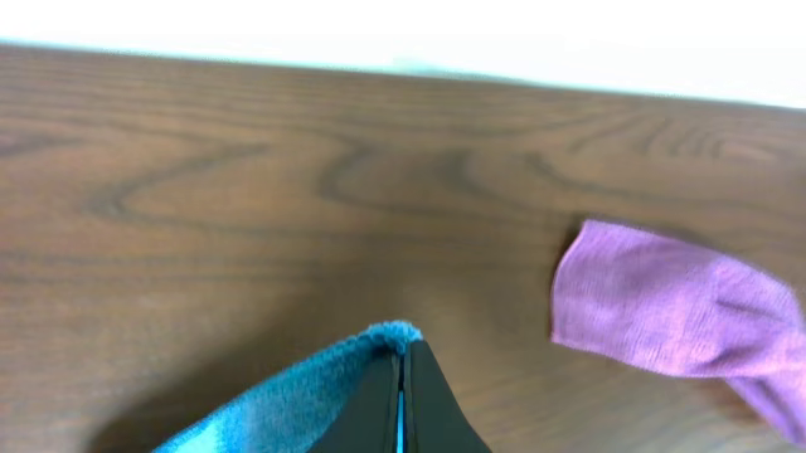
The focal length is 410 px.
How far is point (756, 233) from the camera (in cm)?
36.9
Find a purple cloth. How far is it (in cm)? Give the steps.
Location: (668, 307)
Opposite edges: (673, 375), (724, 256)
Span in the image = √((724 - 673)² + (375 - 256)²) = 129 px
Real span ≈ 9.3 cm
Distance from the camera = focal length · real span / span in the image = 410 · 9.3 / 129 = 29.6 cm
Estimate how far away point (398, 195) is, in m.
0.293
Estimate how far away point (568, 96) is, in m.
0.360
